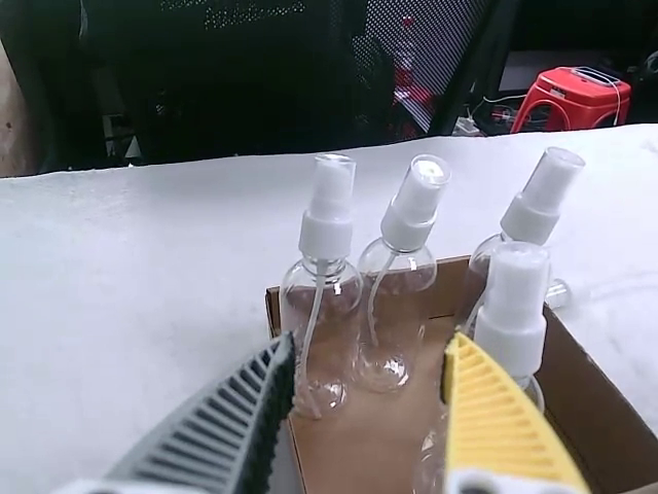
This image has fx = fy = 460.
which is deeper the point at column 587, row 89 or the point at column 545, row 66 the point at column 545, row 66
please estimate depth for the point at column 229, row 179 18.9 inches
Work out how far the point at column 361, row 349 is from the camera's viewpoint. 11.2 inches
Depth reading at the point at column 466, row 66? 22.7 inches
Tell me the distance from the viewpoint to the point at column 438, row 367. 12.1 inches
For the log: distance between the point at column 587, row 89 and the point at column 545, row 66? 28.3 inches
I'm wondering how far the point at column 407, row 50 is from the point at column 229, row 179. 10.5 inches
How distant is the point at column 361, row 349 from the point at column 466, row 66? 17.1 inches
